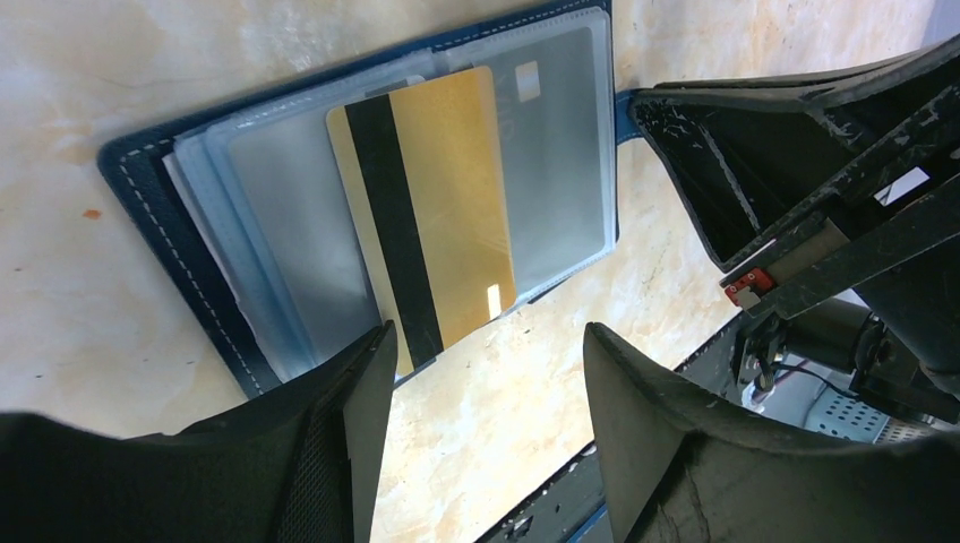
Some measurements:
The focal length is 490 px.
- Could you tell me how far to the left or right the gold credit card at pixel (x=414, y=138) is from the fingers?
Options: right by 2.0 cm | left by 2.0 cm
- left by 2.0 cm
- How much more forward travel do the fingers need to be level with the gold credit card?
Options: 6.5 cm | 3.3 cm | 25.3 cm | 12.8 cm
- 3.3 cm
